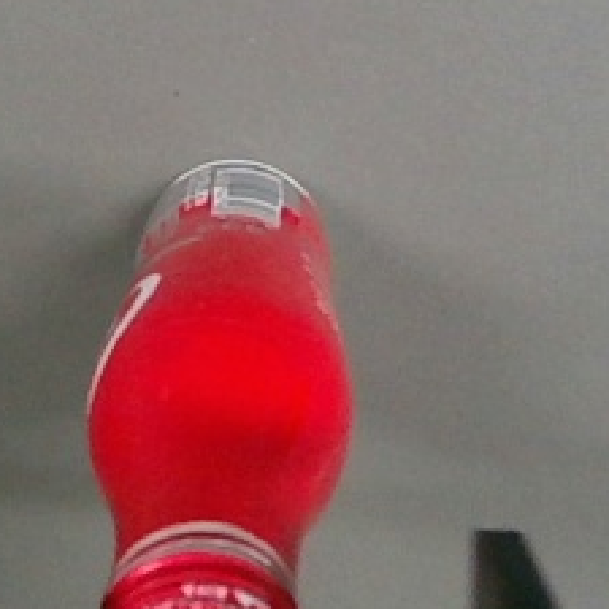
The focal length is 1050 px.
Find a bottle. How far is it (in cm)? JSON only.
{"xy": [220, 385], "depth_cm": 17.1}
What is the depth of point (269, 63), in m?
0.290
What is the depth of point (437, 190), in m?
0.303
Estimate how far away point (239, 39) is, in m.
0.288
